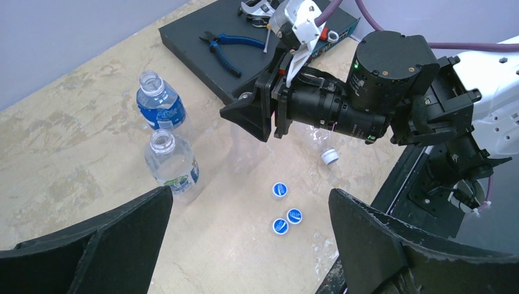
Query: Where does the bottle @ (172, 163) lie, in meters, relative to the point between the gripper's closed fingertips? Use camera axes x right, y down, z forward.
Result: (-0.117, -0.003, 0.213)
